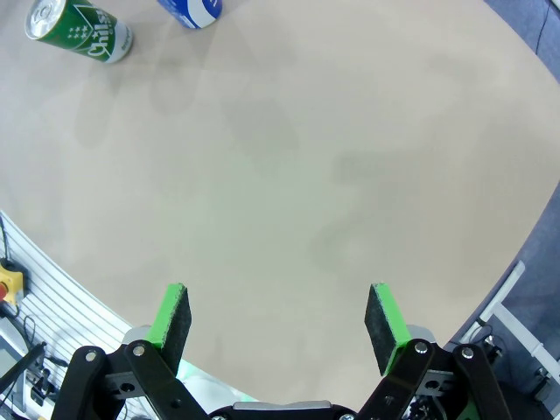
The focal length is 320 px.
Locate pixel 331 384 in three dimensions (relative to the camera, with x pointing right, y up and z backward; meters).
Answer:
(0.069, -0.228, -0.382)

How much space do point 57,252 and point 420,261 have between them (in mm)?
471

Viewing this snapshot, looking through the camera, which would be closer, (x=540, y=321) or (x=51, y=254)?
(x=51, y=254)

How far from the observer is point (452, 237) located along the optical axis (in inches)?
12.90

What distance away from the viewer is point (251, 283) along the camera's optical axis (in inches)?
13.83

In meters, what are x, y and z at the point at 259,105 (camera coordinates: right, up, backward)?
(-0.022, 0.113, -0.307)

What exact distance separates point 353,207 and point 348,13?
0.210m

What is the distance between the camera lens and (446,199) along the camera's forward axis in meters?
0.319

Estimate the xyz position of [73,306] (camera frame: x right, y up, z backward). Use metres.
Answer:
(-0.426, -0.186, -0.533)

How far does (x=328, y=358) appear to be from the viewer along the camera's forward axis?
0.372 meters

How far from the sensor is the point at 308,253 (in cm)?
34.0

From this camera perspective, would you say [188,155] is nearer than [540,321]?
Yes

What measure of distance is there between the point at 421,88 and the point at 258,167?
19.4 cm

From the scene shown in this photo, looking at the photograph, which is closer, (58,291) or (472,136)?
(472,136)

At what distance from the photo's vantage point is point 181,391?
0.237ft

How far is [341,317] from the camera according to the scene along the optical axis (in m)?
0.356

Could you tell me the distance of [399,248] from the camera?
33.3cm

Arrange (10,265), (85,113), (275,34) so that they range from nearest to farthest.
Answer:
(275,34), (85,113), (10,265)

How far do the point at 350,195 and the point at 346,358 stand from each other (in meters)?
0.210

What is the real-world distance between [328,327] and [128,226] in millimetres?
268

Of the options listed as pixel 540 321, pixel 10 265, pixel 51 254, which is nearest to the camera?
pixel 51 254

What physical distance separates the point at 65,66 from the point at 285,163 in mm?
312

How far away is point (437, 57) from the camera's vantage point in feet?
0.931
